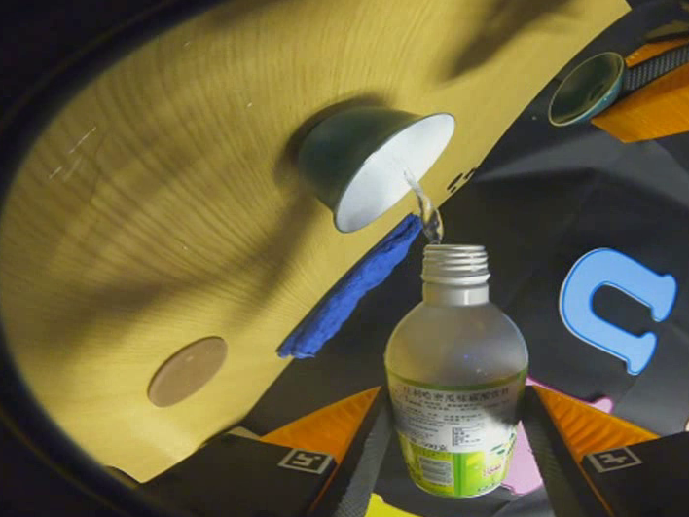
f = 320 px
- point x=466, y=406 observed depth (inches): 3.9
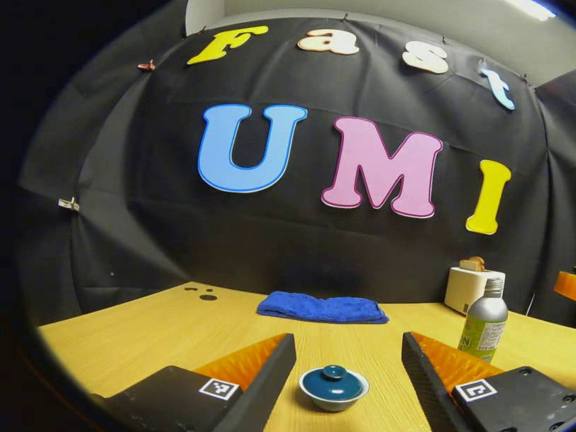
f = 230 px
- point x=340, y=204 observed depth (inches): 24.9
